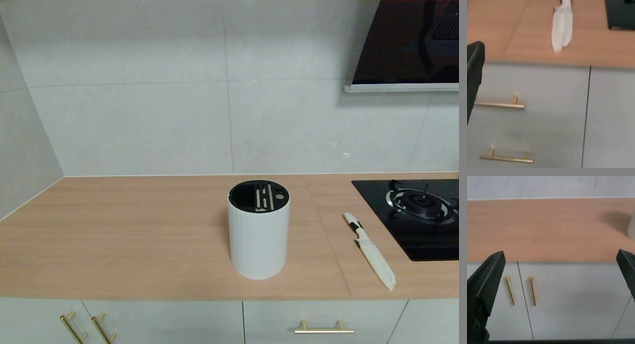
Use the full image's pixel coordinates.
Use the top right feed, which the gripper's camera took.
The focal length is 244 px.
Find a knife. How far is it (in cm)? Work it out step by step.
Location: (562, 26)
Endpoints: (552, 18), (572, 19)
Size in the image = √((572 − 552)² + (19 − 18)²) = 20 px
True size ≈ 4.2 cm
Distance from the camera = focal length × true size / size in the image = 244 × 4.2 / 20 = 51.2 cm
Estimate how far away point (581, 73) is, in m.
0.45
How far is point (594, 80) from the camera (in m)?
0.46
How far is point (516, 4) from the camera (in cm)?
59.8
